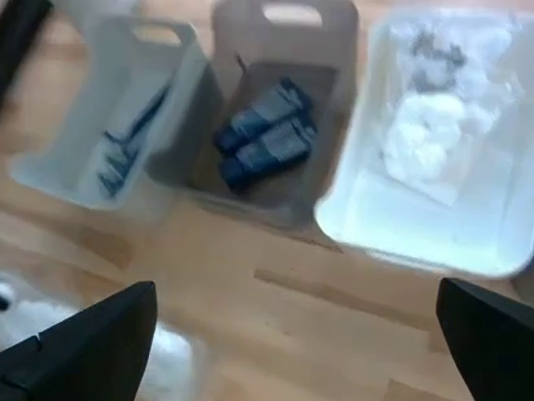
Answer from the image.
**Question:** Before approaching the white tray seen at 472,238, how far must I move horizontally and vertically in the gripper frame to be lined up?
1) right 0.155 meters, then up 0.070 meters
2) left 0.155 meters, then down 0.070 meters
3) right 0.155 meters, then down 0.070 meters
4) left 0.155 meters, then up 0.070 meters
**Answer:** 3) right 0.155 meters, then down 0.070 meters

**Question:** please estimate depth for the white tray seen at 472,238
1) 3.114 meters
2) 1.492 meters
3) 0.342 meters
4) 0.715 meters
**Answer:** 3) 0.342 meters

